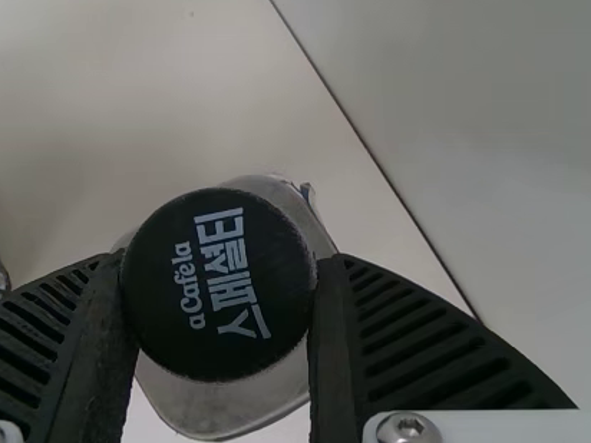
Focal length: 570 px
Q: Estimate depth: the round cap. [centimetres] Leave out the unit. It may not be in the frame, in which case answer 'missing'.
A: 10.5
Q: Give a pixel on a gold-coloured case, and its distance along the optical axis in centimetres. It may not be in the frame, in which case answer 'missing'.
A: missing
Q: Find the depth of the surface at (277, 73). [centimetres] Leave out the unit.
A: 30.2
